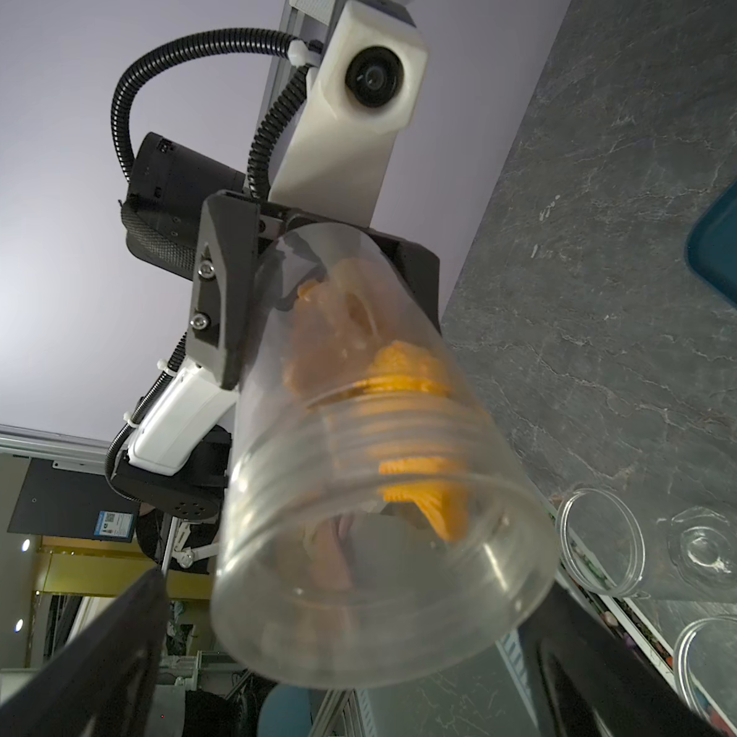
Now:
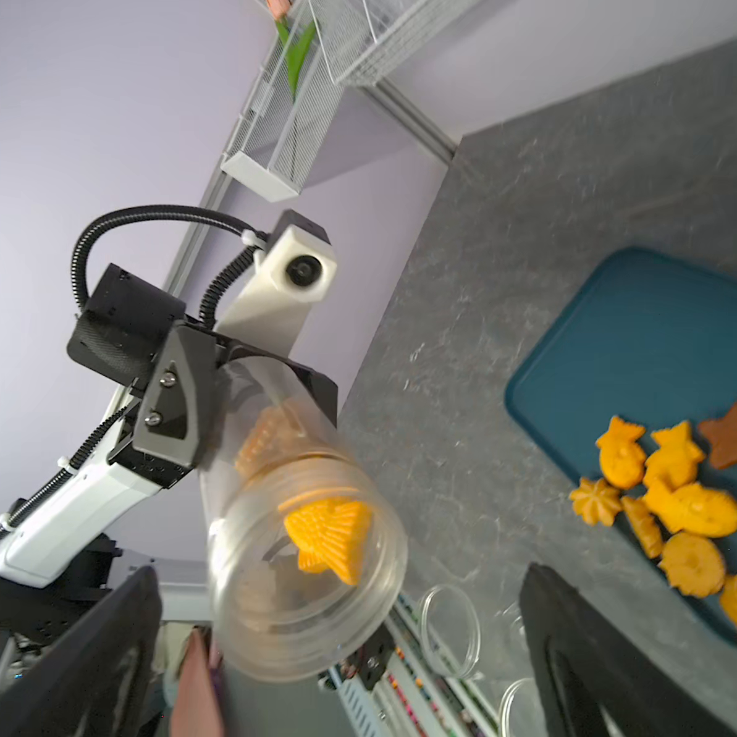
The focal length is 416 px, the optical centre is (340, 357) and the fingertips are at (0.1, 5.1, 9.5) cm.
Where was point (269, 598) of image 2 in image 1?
[339, 572]
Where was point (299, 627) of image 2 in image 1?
[384, 618]
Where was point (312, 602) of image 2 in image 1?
[395, 584]
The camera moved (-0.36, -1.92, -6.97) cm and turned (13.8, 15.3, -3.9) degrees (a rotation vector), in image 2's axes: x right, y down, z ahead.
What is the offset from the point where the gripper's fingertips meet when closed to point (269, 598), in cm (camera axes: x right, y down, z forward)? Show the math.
Same point in image 1: (339, 572)
Lens distortion: small
With the camera's turn undone = (339, 572) rotated by (-13.8, -15.3, 3.9) degrees = (191, 731)
Disparity in y = 731 - 598 = 133 px
Pixels from centre = 731 - 357 = 374 px
Depth = (focal length · move down - pixels from centre · move ahead) / disparity = (416 · (-1.92) - 374 · (-6.97)) / 133 = (-798.72 - (-2606.78)) / 133 = 1808.06 / 133 = 13.6 cm
Right of the camera ≈ -2.3 cm
Down from the camera ≈ 7.4 cm
From the fingertips = (right, down, depth) - fingertips = (-2.3, 7.4, 13.6) - (0.1, 5.1, 9.5) = (-2.4, 2.3, 4.1) cm
Would the fingertips close on that exact spot? no
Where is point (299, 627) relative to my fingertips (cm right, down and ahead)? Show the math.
Same point in image 1: (384, 618)
Lens distortion: small
With the camera's turn undone = (384, 618) rotated by (-13.8, -15.3, 3.9) degrees = (243, 791)
Disparity in y = 791 - 627 = 164 px
Pixels from centre = 791 - 357 = 434 px
Depth = (focal length · move down - pixels from centre · move ahead) / disparity = (416 · (-1.92) - 434 · (-6.97)) / 164 = (-798.72 - (-3024.98)) / 164 = 2226.26 / 164 = 13.6 cm
Right of the camera ≈ -1.3 cm
Down from the camera ≈ 8.3 cm
From the fingertips = (right, down, depth) - fingertips = (-1.3, 8.3, 13.6) - (0.1, 5.1, 9.5) = (-1.4, 3.2, 4.1) cm
Would the fingertips close on that exact spot? no
